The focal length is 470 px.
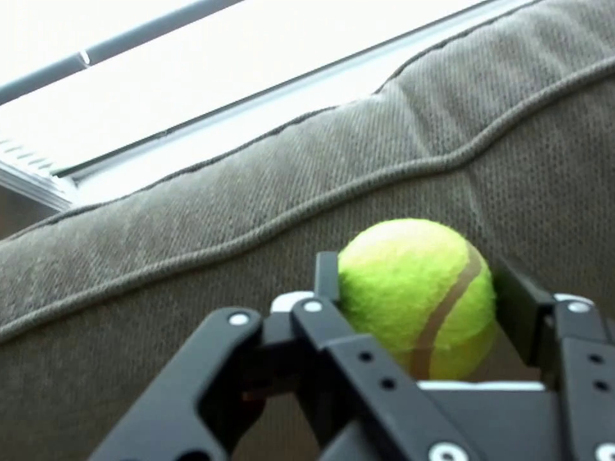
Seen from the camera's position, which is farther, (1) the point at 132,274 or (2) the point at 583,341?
(1) the point at 132,274

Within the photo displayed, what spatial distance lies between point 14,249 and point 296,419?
205 mm

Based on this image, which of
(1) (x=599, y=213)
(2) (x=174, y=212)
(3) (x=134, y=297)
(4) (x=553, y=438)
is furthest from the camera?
(2) (x=174, y=212)

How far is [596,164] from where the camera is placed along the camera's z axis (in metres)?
0.235

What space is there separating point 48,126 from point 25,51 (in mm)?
124

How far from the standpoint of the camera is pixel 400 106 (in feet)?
0.931

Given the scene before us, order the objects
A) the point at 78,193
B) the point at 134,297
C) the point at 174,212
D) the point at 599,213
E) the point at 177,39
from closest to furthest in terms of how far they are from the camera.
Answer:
the point at 599,213
the point at 134,297
the point at 174,212
the point at 177,39
the point at 78,193

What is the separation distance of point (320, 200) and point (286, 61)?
0.419 metres

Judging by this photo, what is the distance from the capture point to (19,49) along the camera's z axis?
499 millimetres

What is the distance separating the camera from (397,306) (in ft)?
0.490

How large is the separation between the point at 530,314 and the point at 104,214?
26.2 centimetres

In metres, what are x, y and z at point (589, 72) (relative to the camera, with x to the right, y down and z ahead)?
(0.151, -0.085, 0.246)

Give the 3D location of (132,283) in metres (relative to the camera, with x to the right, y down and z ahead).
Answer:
(-0.094, 0.029, 0.258)

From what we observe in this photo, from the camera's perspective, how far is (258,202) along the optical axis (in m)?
0.272

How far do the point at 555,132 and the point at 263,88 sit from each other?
19.03 inches

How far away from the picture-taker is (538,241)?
236 mm

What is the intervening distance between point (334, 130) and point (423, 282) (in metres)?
0.160

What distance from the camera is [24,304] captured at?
0.269 metres

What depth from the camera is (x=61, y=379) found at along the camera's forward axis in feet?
0.846

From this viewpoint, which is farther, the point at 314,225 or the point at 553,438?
the point at 314,225

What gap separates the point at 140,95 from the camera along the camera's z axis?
1.981 ft

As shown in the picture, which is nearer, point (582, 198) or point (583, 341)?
point (583, 341)

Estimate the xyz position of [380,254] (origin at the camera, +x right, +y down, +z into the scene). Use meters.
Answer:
(0.025, 0.008, 0.159)
